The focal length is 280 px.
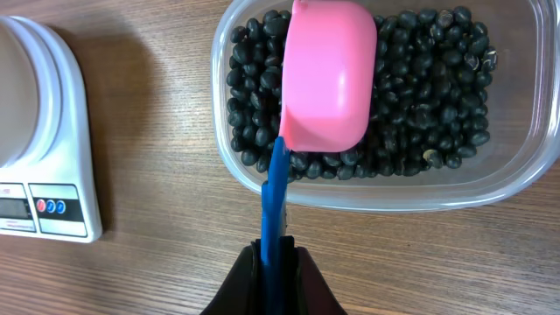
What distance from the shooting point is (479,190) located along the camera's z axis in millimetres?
123

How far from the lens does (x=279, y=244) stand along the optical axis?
0.081 m

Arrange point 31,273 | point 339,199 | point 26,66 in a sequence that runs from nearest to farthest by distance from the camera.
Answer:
point 339,199
point 26,66
point 31,273

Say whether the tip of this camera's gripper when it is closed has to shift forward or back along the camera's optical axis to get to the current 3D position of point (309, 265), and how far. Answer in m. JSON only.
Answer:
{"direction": "back", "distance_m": 0.018}

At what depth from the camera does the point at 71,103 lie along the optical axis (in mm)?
256

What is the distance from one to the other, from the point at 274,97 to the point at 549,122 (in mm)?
120

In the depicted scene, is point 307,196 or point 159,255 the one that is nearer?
point 307,196

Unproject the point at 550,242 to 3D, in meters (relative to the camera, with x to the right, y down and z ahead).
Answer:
(0.174, 0.054, 0.179)

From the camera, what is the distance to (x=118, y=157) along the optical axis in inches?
10.77

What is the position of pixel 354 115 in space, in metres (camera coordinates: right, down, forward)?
(0.034, -0.018, 0.123)

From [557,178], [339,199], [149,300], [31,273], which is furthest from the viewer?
[31,273]

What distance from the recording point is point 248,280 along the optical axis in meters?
0.070

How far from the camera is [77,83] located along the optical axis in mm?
260

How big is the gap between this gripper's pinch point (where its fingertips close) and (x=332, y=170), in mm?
76

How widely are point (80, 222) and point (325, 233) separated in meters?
0.234

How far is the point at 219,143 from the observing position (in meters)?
0.157

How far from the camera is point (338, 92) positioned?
0.393 ft

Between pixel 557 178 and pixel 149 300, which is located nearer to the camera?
pixel 557 178

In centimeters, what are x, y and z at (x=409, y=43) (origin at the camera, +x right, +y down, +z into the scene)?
(7.7, -6.6, 16.4)

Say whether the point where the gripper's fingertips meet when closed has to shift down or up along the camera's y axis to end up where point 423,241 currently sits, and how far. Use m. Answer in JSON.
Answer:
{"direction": "down", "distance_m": 0.026}

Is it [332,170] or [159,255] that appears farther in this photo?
[159,255]

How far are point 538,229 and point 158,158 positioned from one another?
0.291 metres

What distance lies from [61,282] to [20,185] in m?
0.117

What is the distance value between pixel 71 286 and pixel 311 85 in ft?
1.170

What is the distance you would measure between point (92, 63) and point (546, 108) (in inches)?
13.24

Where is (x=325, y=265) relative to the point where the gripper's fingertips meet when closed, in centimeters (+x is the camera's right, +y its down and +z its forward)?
(3.9, 5.1, 12.9)

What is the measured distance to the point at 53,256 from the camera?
31.7cm
